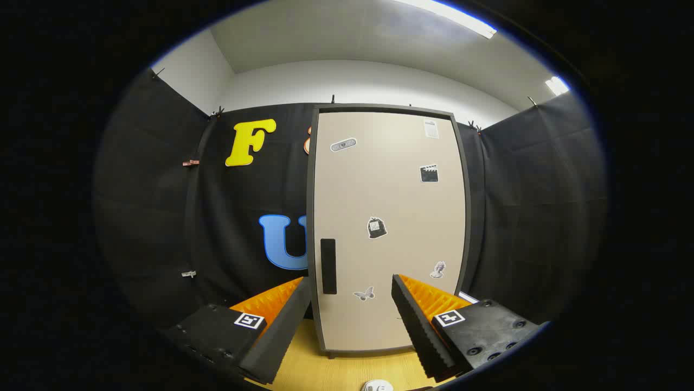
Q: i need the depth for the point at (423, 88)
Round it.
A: I'd estimate 101 centimetres.
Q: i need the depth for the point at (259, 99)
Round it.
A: I'd estimate 83 centimetres.
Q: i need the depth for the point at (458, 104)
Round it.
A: I'd estimate 102 centimetres.
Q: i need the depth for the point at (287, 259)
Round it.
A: I'd estimate 73 centimetres.
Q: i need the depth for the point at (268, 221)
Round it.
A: I'd estimate 74 centimetres.
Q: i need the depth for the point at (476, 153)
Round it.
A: I'd estimate 96 centimetres.
